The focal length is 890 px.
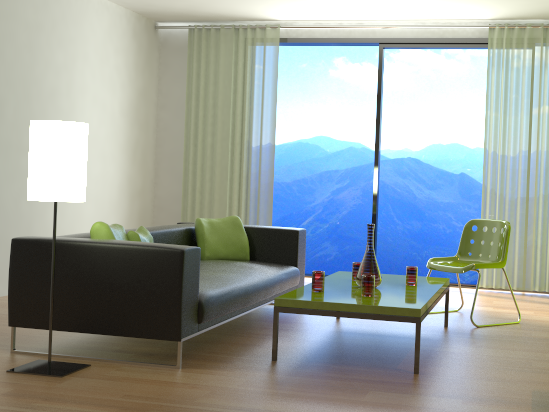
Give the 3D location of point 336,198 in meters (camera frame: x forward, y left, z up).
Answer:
(15.22, -1.07, 0.13)

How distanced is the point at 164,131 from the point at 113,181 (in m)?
1.12

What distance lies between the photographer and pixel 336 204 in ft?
49.9

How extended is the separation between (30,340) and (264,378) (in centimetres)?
159

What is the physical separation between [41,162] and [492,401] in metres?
2.45

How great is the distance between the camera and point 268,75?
30.0 feet

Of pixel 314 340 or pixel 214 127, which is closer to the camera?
pixel 314 340

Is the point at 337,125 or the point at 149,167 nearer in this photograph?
the point at 149,167

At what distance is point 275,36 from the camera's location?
913cm

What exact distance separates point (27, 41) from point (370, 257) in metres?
3.49

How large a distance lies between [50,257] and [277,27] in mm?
4956

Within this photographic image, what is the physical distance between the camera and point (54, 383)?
423 centimetres

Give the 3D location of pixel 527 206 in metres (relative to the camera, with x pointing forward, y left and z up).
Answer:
(8.45, -2.44, -0.01)

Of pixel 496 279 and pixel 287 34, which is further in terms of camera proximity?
pixel 287 34

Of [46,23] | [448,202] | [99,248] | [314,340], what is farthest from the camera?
[448,202]

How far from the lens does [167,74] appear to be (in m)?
9.62

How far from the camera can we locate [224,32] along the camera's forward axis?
30.4 ft

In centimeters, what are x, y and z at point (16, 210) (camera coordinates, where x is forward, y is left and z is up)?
(716, 205, -3)

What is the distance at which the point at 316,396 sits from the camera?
4132 mm

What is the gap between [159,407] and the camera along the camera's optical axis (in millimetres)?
3854

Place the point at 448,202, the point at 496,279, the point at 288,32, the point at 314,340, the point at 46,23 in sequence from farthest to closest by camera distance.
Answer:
the point at 448,202, the point at 288,32, the point at 496,279, the point at 46,23, the point at 314,340

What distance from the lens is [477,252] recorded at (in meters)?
6.84

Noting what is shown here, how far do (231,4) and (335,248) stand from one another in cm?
751
